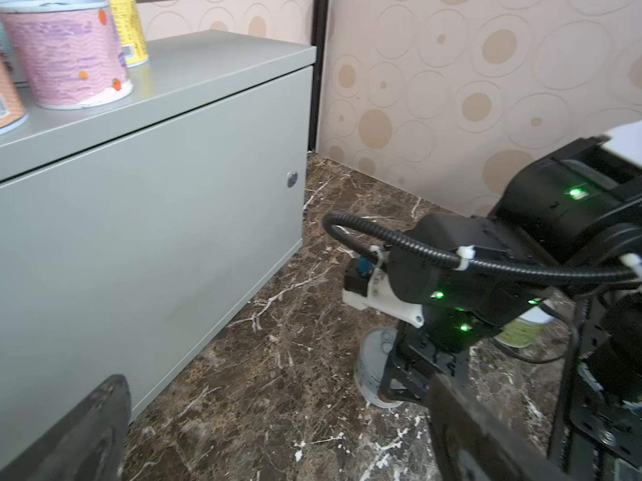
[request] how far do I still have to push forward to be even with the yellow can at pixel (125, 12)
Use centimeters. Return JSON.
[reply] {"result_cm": 30.5}
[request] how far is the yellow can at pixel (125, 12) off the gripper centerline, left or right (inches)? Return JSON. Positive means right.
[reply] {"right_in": -6.0}
